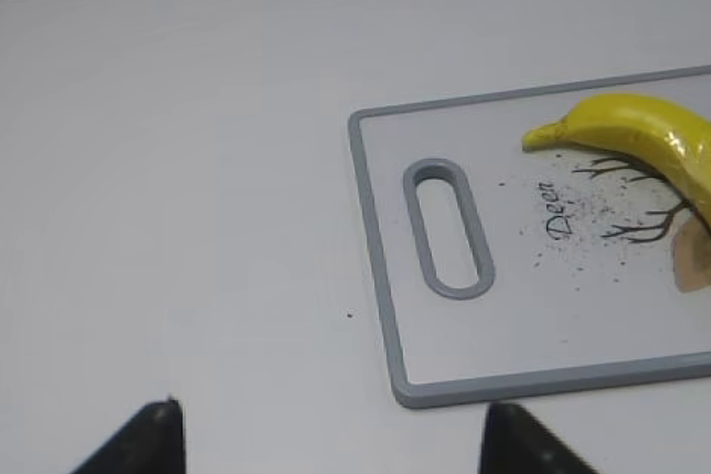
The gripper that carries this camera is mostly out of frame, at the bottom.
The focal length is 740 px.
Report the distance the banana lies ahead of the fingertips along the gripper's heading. approx. 13.3 inches
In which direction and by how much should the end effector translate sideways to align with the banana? right: 7.4 inches
